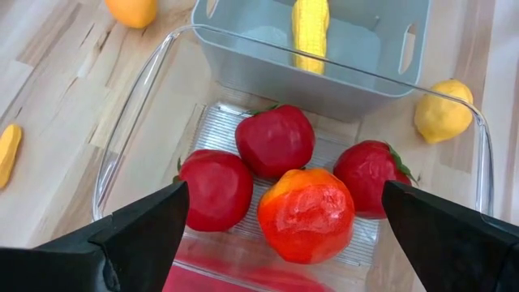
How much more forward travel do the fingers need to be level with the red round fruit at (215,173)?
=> 84 mm
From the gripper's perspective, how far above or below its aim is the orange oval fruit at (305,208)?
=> 46 mm down
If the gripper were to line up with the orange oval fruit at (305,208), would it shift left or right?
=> right
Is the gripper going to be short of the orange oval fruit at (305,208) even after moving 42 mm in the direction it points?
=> yes
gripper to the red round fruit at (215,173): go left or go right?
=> left
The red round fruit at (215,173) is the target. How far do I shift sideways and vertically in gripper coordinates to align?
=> 46 mm left and 30 mm down
